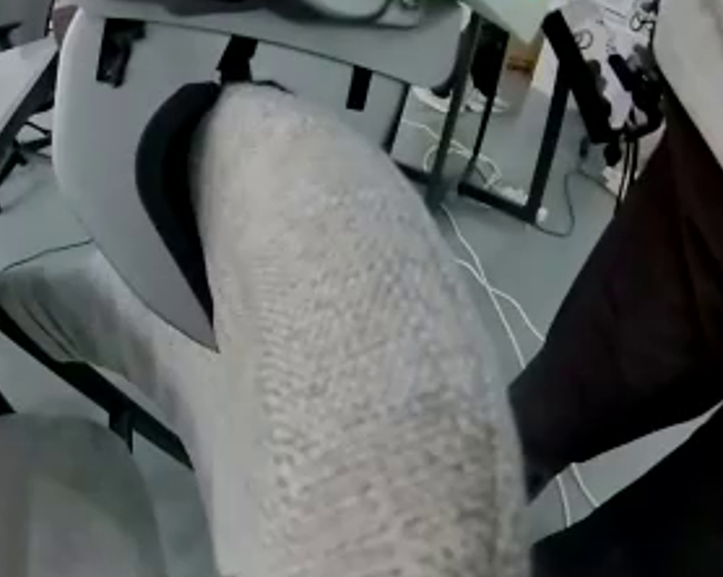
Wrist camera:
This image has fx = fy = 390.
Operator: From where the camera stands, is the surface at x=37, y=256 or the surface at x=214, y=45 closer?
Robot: The surface at x=214, y=45
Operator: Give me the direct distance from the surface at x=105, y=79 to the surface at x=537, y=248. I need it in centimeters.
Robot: 153.0 centimeters
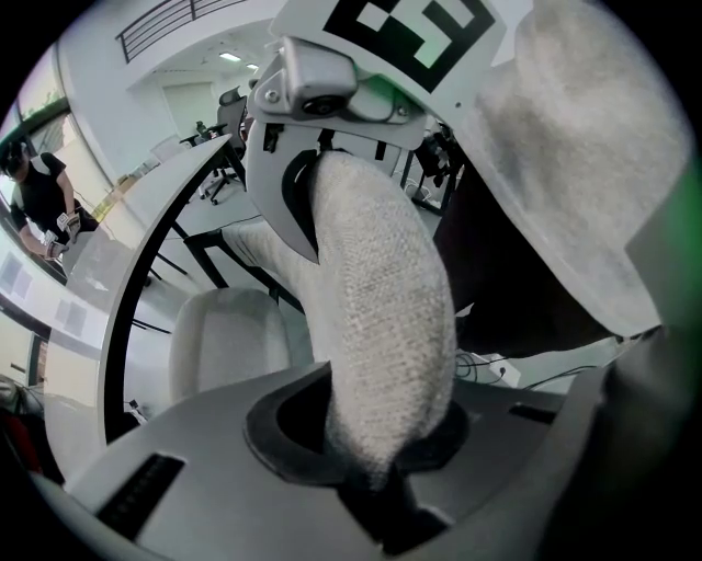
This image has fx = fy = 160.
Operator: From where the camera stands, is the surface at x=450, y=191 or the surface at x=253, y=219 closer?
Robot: The surface at x=450, y=191
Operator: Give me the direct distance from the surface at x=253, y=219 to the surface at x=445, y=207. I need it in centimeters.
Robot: 165.1 centimeters
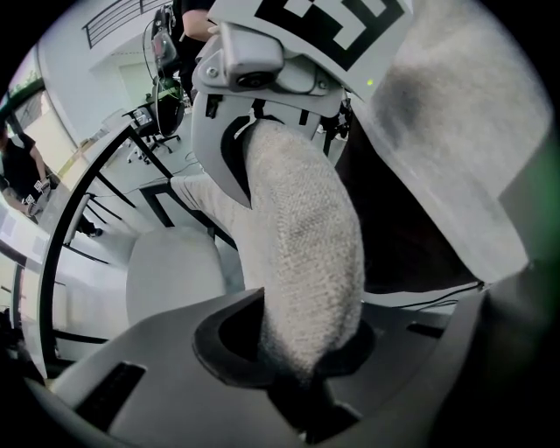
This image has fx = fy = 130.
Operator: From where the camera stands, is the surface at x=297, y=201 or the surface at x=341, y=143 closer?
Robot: The surface at x=297, y=201
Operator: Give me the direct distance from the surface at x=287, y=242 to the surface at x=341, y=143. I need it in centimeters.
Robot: 223.5 centimeters
